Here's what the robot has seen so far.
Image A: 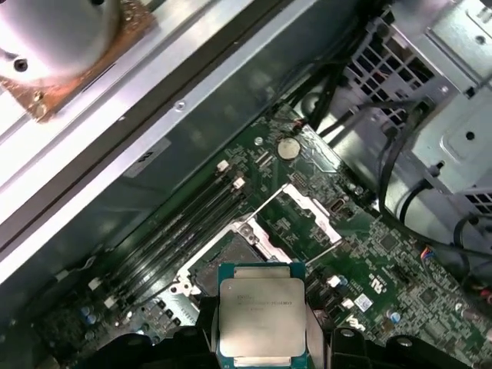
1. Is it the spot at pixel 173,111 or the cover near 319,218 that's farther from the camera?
the cover near 319,218
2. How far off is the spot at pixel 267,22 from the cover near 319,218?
approximately 18.3 centimeters
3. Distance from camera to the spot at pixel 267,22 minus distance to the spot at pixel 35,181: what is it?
approximately -17.0 centimeters
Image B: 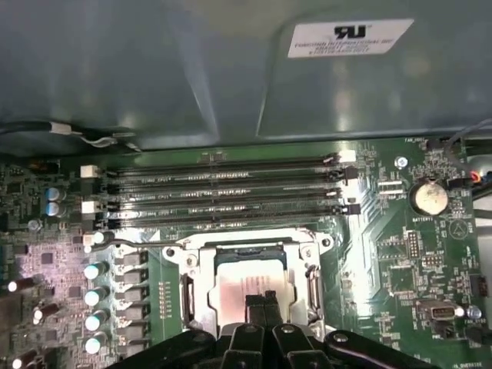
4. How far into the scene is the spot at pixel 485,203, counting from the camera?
approximately 20.7 centimeters
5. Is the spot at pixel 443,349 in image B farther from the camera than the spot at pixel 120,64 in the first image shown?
nope
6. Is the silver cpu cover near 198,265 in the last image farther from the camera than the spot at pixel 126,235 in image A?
nope
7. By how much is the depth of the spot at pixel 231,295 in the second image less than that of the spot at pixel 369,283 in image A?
9.4 centimeters
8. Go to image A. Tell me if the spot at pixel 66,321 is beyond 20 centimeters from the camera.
yep
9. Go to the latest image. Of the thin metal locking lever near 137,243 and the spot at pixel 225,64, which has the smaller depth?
the spot at pixel 225,64
